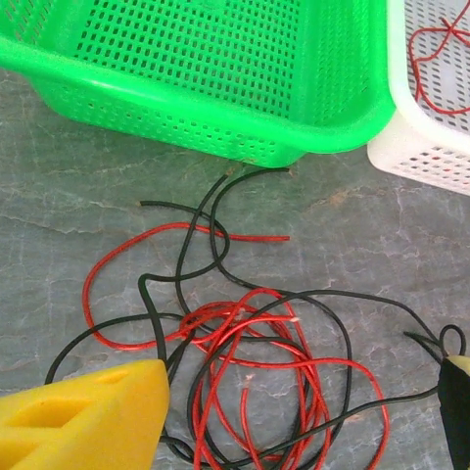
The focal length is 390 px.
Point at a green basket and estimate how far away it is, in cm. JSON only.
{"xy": [259, 82], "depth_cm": 32.9}
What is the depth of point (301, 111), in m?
0.33
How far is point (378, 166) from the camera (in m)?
0.33
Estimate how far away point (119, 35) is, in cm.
29.9
